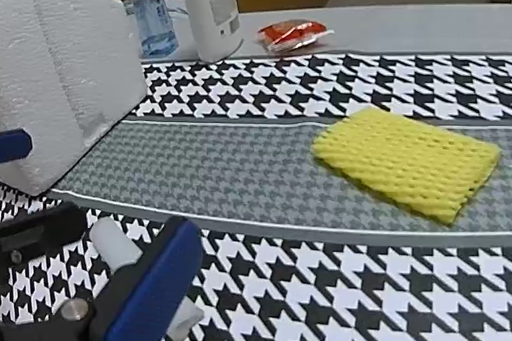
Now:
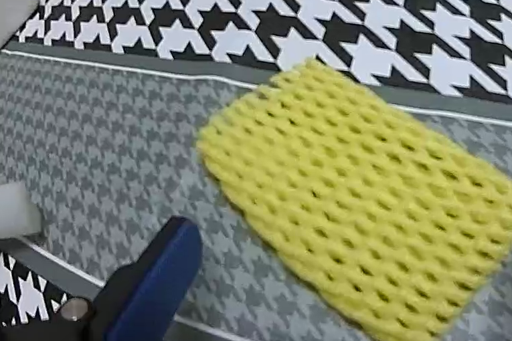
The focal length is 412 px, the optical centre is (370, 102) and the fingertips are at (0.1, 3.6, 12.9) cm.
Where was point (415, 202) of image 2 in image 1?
[434, 157]
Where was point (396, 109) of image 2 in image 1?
[418, 123]
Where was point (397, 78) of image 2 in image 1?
[416, 115]
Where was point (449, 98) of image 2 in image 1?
[447, 120]
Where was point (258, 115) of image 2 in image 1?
[346, 131]
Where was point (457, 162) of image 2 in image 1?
[455, 138]
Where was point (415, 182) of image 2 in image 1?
[433, 150]
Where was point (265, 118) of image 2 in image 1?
[350, 132]
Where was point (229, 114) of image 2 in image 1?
[325, 134]
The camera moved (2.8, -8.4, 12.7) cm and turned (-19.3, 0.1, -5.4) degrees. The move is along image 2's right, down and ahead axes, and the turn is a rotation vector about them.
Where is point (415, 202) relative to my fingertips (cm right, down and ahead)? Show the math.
Same point in image 1: (434, 157)
Lens distortion: small
With the camera's turn undone = (434, 157) rotated by (19.3, -0.1, 5.4) degrees = (435, 23)
Disparity in y = 23 - 202 = -179 px
Pixels from centre = 23 - 102 = -79 px
Depth = (focal length · move down - pixels from centre · move ahead) / disparity = (412 · (-8.4) - (-79) · 12.7) / (-179) = (-3460.8 - (-1003.3)) / (-179) = -2457.5 / (-179) = 13.7 cm
Right of the camera = (x - centre x) · depth / focal length = (415 - 370) · 13.7 / 412 = 1.5 cm
Down from the camera = (y - centre y) · depth / focal length = (202 - 102) · 13.7 / 412 = 3.3 cm
From the fingertips = (right, down, depth) - fingertips = (1.5, 3.3, 13.7) - (0.1, 3.6, 12.9) = (1.4, -0.3, 0.8) cm
If I closed now, would that point be between the fingertips? maybe
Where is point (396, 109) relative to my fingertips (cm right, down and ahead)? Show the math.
Same point in image 1: (418, 123)
Lens distortion: small
With the camera's turn undone = (418, 123) rotated by (19.3, -0.1, 5.4) degrees = (424, -14)
Disparity in y = -14 - 109 = -123 px
Pixels from centre = -14 - 102 = -116 px
Depth = (focal length · move down - pixels from centre · move ahead) / disparity = (412 · (-8.4) - (-116) · 12.7) / (-123) = (-3460.8 - (-1473.2)) / (-123) = -1987.6 / (-123) = 16.2 cm
Right of the camera = (x - centre x) · depth / focal length = (396 - 370) · 16.2 / 412 = 1.0 cm
Down from the camera = (y - centre y) · depth / focal length = (109 - 102) · 16.2 / 412 = 0.3 cm
From the fingertips = (right, down, depth) - fingertips = (1.0, 0.3, 16.2) - (0.1, 3.6, 12.9) = (0.9, -3.3, 3.3) cm
If I closed now, would that point be between the fingertips? no
